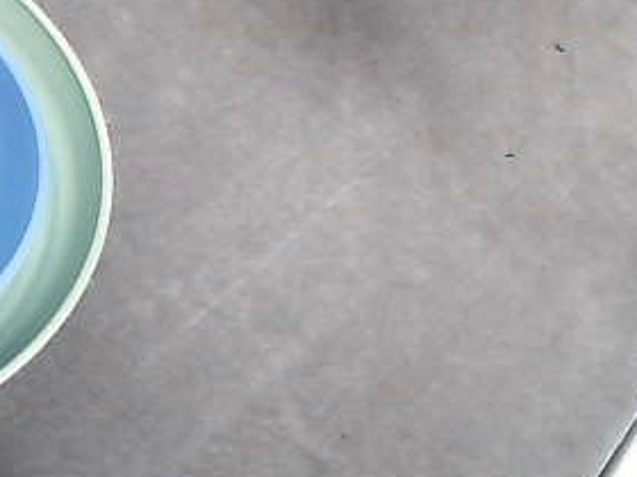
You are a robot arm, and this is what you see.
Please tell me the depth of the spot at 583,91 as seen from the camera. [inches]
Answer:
19.4 in
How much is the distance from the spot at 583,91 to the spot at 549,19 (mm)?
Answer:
44 mm
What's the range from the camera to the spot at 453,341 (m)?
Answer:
0.391 m
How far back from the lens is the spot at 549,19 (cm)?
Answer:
51.1 cm
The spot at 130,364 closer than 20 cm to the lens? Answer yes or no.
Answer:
no
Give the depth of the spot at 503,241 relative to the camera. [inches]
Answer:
16.8 in
